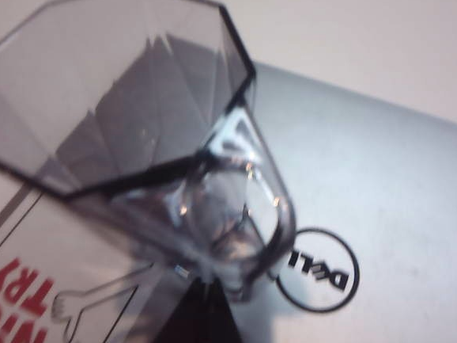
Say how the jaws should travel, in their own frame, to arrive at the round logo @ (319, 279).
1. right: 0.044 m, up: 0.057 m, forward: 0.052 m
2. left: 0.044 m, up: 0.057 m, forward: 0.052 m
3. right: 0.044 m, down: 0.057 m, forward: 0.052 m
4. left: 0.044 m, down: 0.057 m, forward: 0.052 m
3
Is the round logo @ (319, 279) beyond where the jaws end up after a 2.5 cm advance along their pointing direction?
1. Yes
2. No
1
